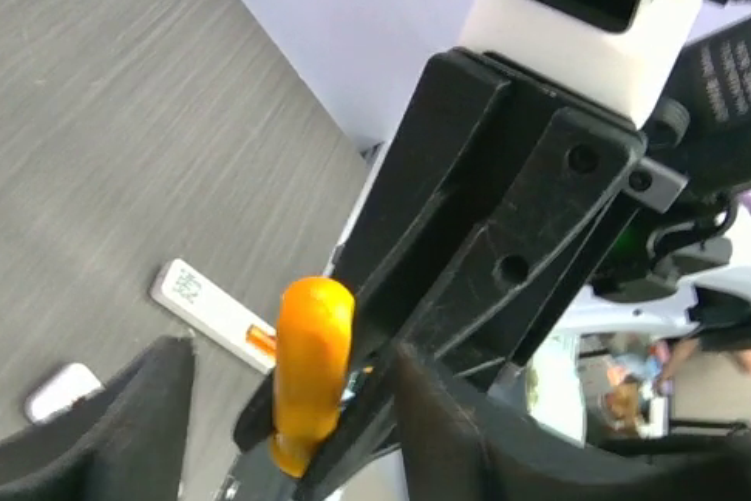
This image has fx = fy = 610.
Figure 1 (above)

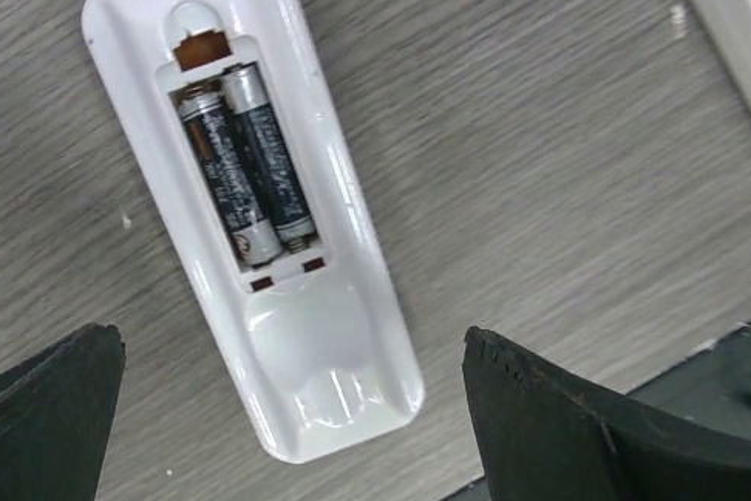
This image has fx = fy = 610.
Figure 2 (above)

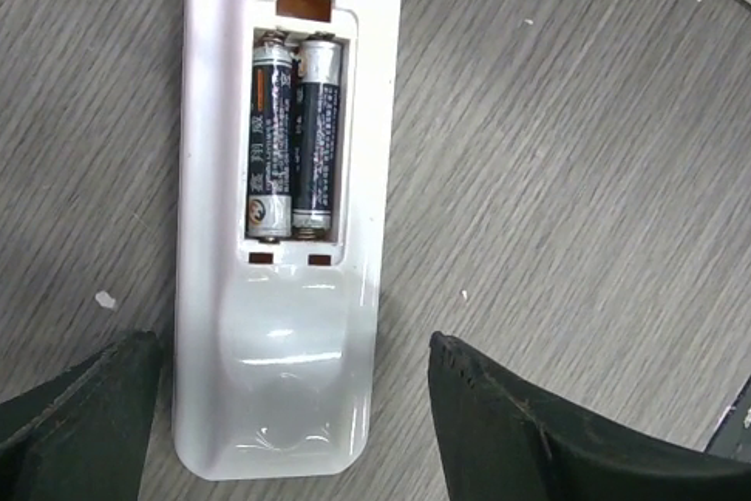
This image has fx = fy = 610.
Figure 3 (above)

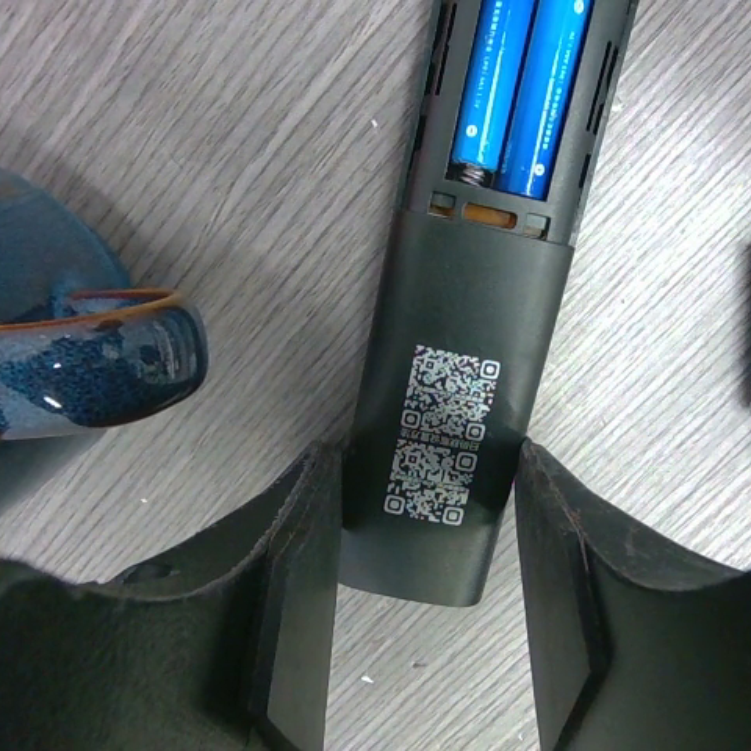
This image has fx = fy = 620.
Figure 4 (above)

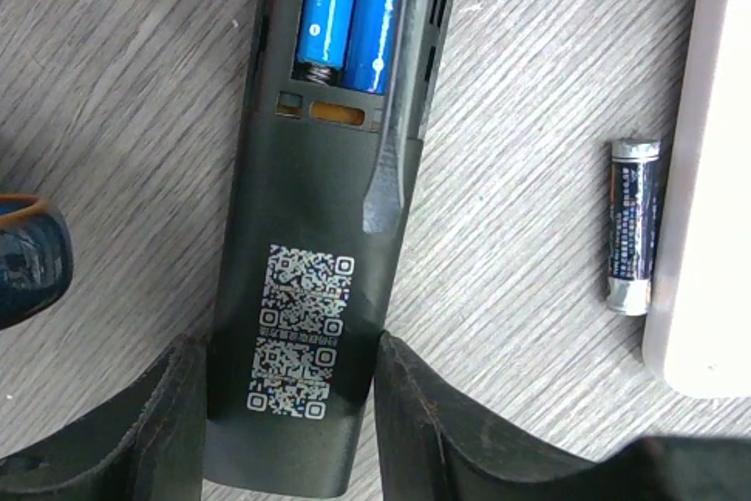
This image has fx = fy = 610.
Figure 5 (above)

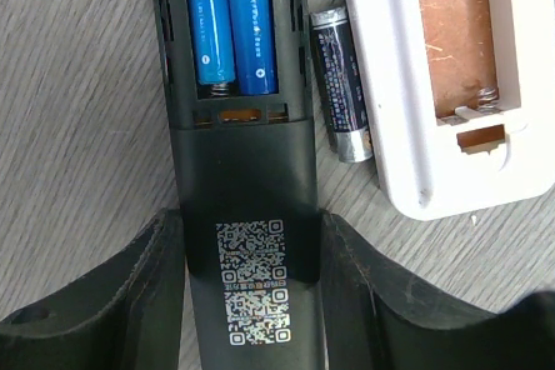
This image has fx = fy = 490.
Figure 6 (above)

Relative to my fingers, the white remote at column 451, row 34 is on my right.
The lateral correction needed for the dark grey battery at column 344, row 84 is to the right.
